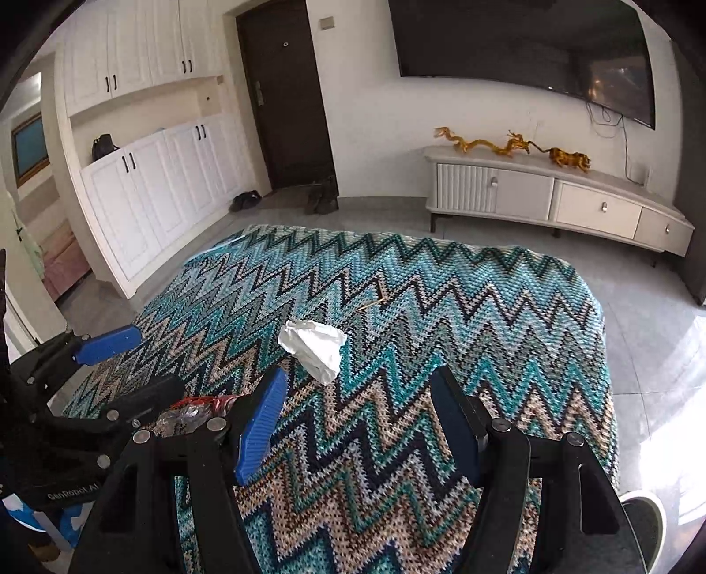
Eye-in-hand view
**Planning a pinch grasp: is the tissue at (316, 347) narrower than the 34 millimetres finger gap? Yes or no?**
no

**Find the distance between the stick at (373, 303) and the tissue at (316, 347). A rough figure will do.**
around 103 millimetres

**In terms of distance to the camera, which is greater: the stick at (373, 303) or the tissue at (316, 347)?**
the stick

**In this picture, how far from the camera is the wrapper at (194, 409)? A rough figure will do.**
around 178 millimetres

